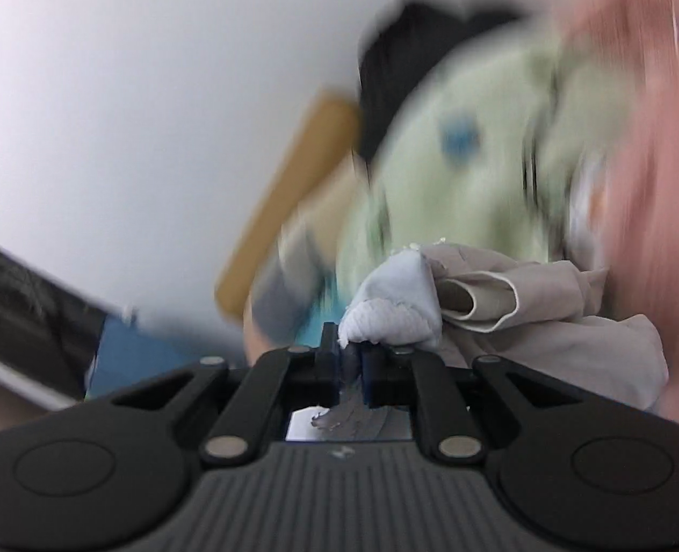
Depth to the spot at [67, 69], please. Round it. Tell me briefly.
The camera is 36 inches from the spot at [67, 69].

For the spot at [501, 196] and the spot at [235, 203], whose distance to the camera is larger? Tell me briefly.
That's the spot at [235, 203].

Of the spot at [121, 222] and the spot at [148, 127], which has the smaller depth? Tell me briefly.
The spot at [148, 127] is nearer.

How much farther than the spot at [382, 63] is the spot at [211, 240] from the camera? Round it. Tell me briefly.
Estimated 19 inches.

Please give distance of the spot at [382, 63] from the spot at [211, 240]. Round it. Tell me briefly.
My estimate is 32 inches.

